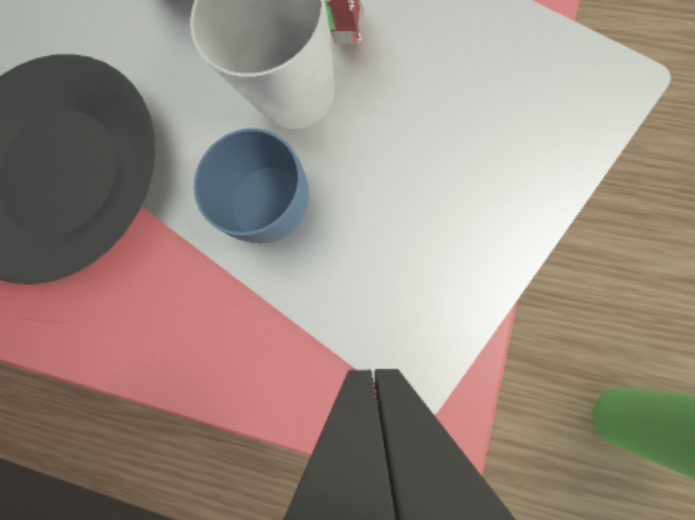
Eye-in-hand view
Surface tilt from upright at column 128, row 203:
71 deg
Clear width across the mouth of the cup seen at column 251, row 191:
59 mm
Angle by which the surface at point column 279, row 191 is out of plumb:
90 deg
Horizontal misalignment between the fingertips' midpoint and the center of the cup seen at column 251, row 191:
135 mm
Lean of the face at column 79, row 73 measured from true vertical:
70 deg
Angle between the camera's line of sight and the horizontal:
76 deg
